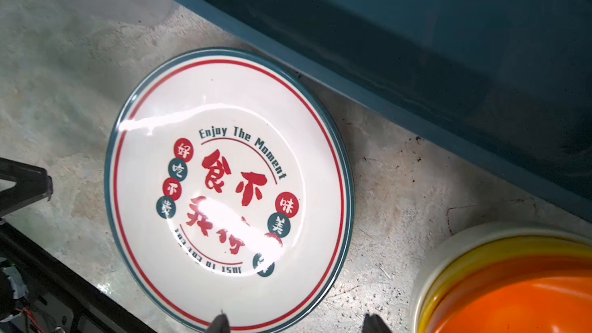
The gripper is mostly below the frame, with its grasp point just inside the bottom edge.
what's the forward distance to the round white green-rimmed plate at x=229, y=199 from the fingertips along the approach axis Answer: 128 millimetres
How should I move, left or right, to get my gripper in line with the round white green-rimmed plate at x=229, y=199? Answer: Left
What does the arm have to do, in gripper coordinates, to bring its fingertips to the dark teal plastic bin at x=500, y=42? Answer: 135 millimetres to the right; 80 millimetres up; 130 millimetres forward
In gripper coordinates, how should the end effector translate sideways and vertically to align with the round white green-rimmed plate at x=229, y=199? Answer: 51 millimetres to the left; 29 millimetres down
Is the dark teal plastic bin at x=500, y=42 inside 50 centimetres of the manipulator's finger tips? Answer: Yes
